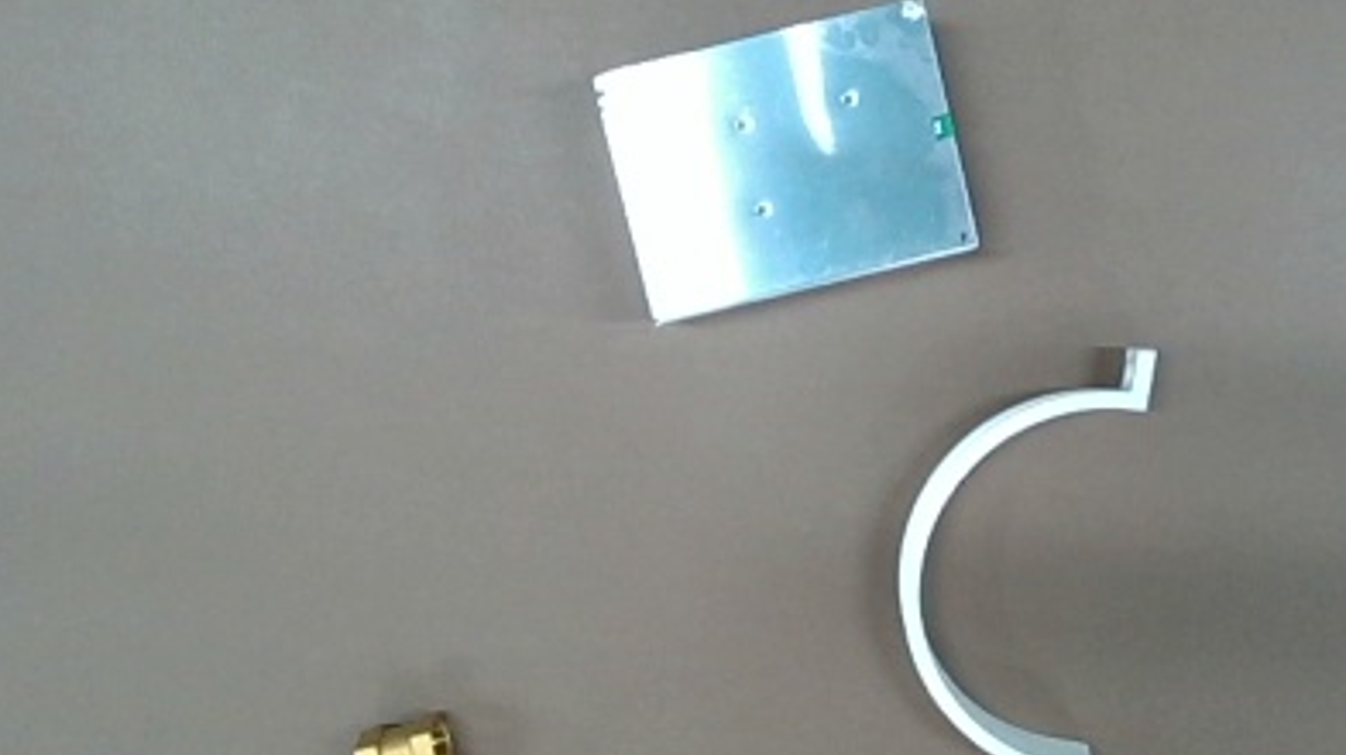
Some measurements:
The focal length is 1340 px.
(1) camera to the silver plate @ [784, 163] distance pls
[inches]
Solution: About 20.2 inches from the camera.
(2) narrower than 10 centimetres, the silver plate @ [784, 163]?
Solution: no
